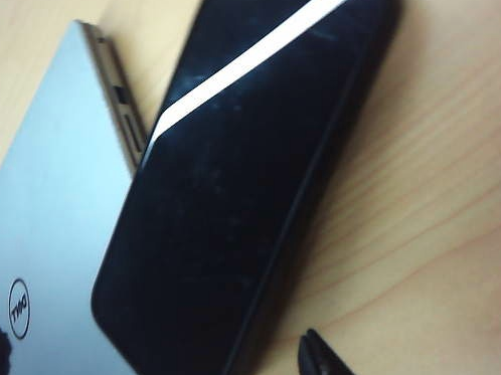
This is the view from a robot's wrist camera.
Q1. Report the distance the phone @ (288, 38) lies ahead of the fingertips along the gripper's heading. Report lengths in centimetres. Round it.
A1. 9 centimetres

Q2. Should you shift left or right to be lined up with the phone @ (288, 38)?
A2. Right

